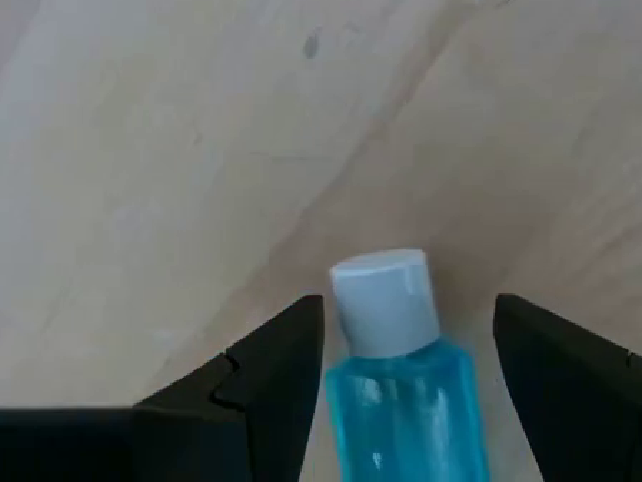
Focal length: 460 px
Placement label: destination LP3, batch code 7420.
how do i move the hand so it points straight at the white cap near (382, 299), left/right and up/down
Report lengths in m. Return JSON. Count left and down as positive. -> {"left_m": 0.006, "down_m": -0.004}
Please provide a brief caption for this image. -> Capped bottle between gripper jaws
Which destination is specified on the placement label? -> The specified destination is LP3.
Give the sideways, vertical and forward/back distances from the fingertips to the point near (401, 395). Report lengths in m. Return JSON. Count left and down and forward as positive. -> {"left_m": 0.001, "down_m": 0.018, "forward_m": -0.008}
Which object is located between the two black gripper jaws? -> A blue bottle with a white lid
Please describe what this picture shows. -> A small blue bottle with a white cap is positioned between the black jaws of a gripper, above a pale, marked surface.
